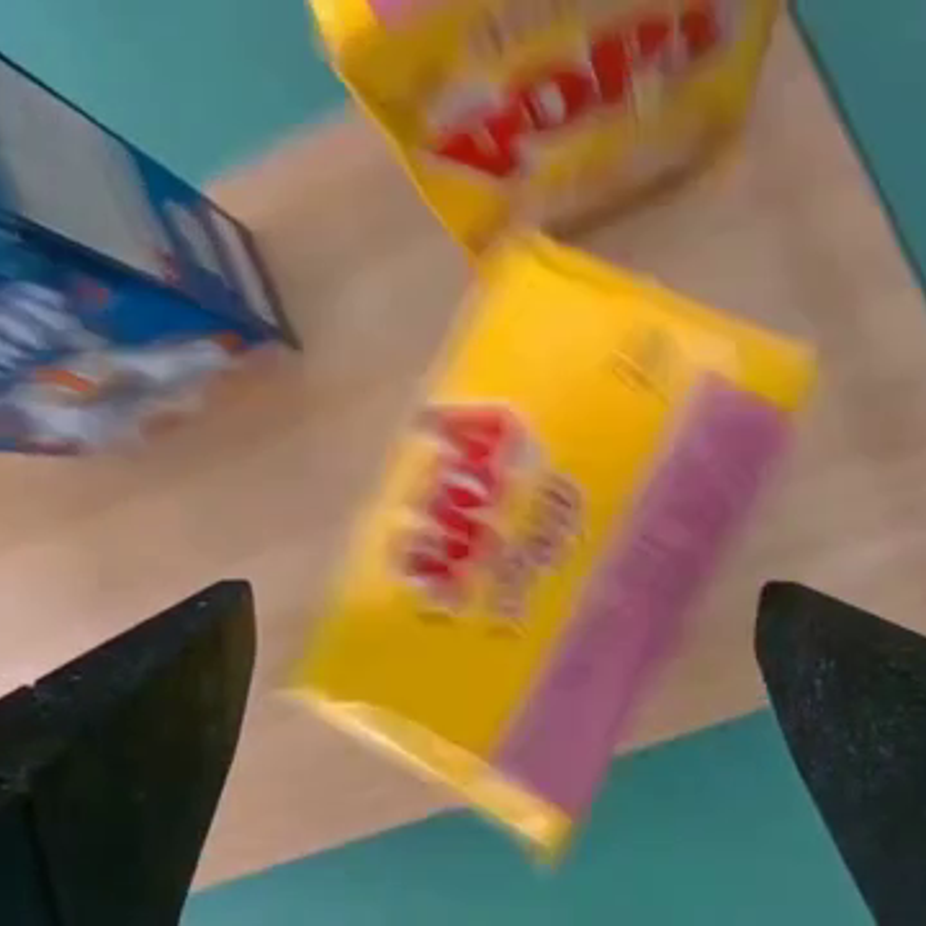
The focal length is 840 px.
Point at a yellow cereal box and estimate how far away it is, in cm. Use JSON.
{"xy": [595, 438], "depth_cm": 9.9}
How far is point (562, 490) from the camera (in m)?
0.100
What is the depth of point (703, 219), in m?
0.216
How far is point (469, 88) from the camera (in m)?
0.133
